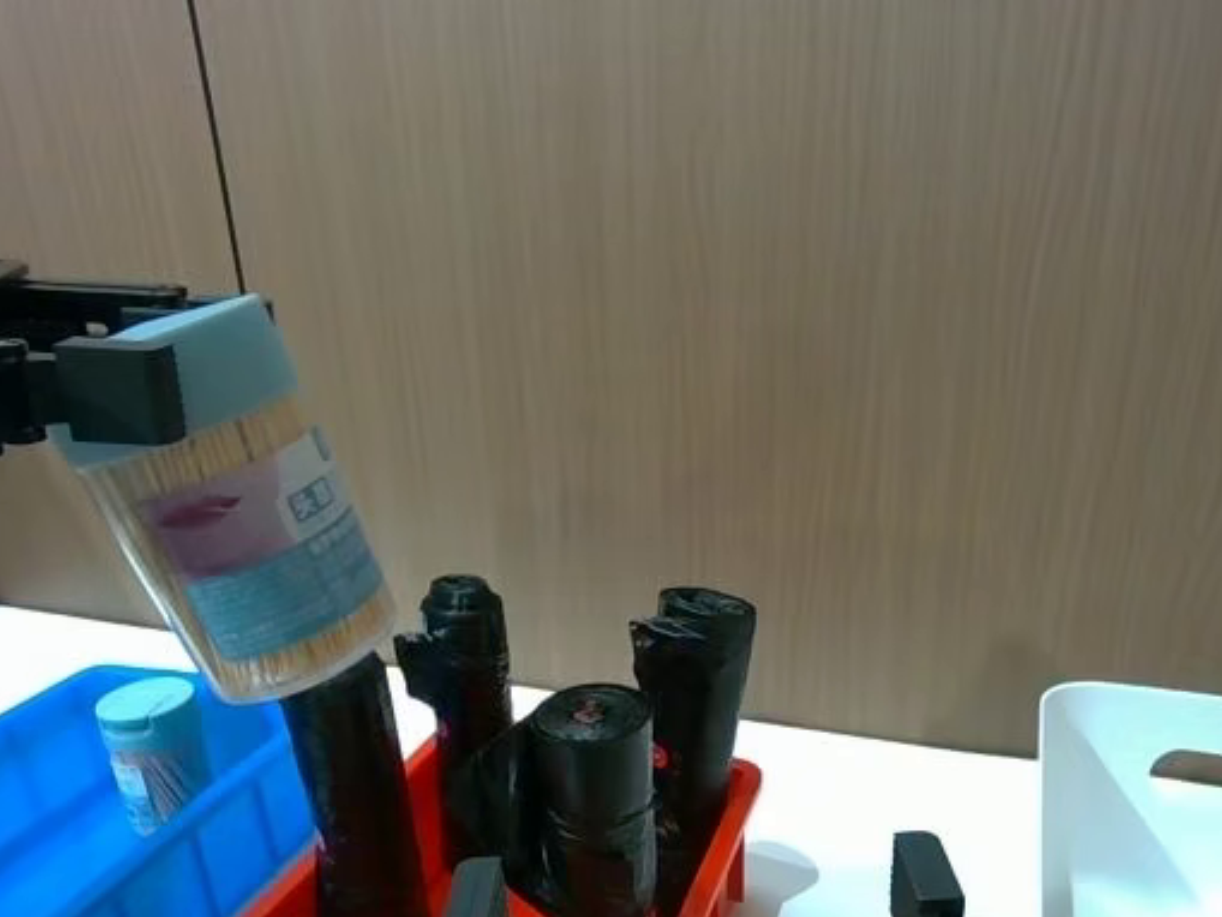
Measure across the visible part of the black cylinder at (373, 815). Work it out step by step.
Physical size ≈ 3.6 cm
Opposite edges: (318, 824), (410, 809)
Apparent size = √((410 − 318)² + (824 − 809)²) = 93 px
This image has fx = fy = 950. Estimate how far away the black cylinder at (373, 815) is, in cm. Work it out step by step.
Distance = focal length × physical size ÷ apparent size = 950 × 3.6 ÷ 93 = 36.8 cm
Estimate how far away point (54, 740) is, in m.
0.551
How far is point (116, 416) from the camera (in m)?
0.170
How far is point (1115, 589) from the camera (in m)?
0.551
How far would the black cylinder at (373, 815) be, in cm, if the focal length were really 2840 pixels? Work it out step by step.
Distance = focal length × physical size ÷ apparent size = 2840 × 3.6 ÷ 93 = 109.9 cm
